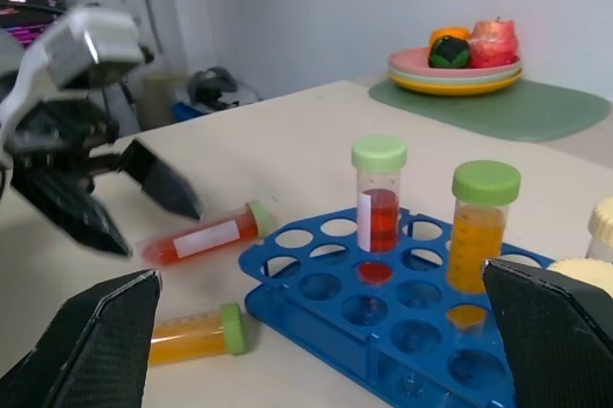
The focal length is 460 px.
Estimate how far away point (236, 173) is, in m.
0.538
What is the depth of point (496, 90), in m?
0.676
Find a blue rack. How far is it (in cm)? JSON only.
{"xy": [388, 336], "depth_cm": 25.4}
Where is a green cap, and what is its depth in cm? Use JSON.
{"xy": [482, 181], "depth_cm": 23.9}
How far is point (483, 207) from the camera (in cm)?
24.2
